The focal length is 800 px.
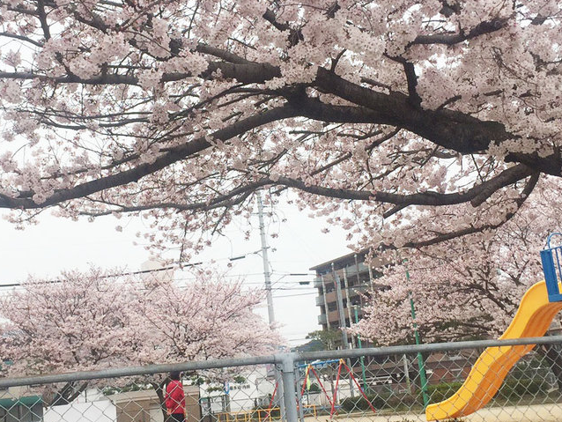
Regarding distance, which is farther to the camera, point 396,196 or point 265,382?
point 396,196

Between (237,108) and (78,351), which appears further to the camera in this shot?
(78,351)

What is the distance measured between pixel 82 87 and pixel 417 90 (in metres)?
2.67

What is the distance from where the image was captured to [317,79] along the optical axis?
5815 millimetres

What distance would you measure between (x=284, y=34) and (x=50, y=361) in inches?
1012

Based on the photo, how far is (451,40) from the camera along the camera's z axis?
5.73 metres

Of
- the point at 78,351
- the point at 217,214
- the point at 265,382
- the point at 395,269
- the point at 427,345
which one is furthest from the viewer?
the point at 78,351

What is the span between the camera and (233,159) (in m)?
8.11

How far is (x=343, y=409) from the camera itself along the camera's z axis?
15.1 metres

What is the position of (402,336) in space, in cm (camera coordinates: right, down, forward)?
(362, 375, 2452)

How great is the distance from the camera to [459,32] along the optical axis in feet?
19.0

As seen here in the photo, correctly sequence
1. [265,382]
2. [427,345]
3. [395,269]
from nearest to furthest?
[427,345] → [265,382] → [395,269]

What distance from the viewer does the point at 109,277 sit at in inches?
1216

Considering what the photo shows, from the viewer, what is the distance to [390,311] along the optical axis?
23.7 meters

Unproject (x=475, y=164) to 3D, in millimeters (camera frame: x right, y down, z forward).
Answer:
(2245, -549, 9399)

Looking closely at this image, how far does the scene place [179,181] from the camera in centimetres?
888

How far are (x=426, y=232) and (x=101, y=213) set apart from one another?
4516 mm

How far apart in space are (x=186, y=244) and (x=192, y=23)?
15.7 feet

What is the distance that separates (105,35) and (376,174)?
546cm

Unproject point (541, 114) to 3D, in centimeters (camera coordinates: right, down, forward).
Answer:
(213, -80, 665)

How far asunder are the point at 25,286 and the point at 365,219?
72.3 ft

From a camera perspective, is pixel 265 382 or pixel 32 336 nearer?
pixel 265 382

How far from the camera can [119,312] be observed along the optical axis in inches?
1179
